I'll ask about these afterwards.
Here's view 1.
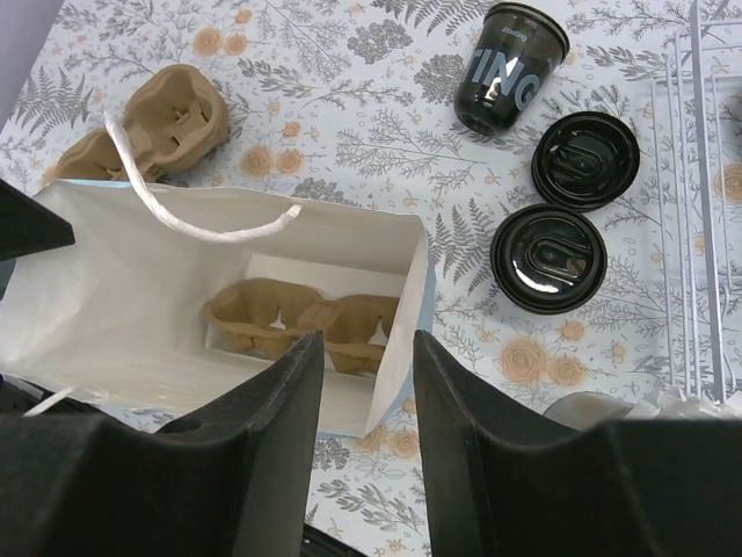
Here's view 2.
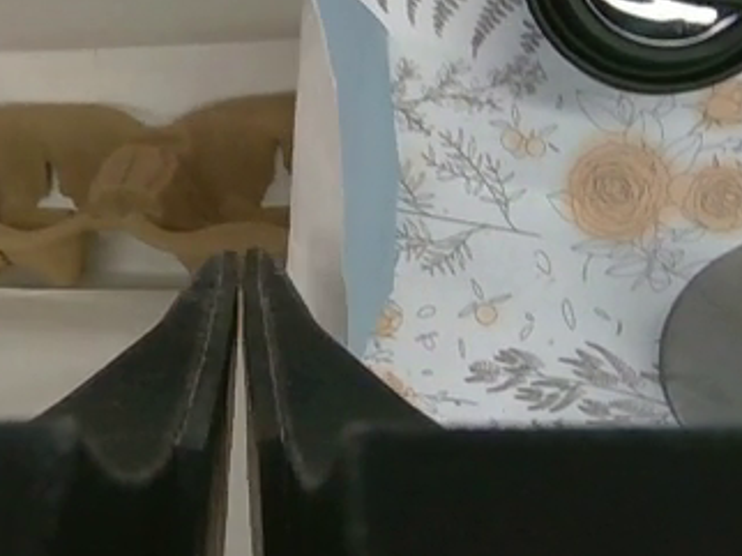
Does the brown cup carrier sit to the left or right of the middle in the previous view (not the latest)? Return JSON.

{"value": "left"}

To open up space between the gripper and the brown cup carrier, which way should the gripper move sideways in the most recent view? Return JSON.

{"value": "right"}

